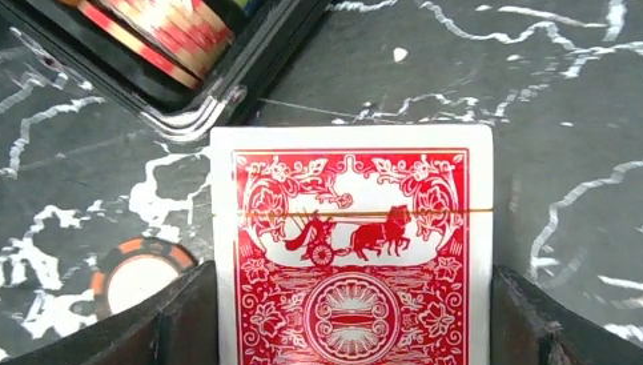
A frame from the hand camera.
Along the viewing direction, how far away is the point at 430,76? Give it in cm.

20.2

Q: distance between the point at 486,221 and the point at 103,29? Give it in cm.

12.6

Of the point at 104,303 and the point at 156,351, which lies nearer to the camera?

point at 156,351

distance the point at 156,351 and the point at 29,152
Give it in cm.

15.3

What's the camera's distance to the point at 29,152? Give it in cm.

22.0

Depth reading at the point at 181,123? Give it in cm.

17.6

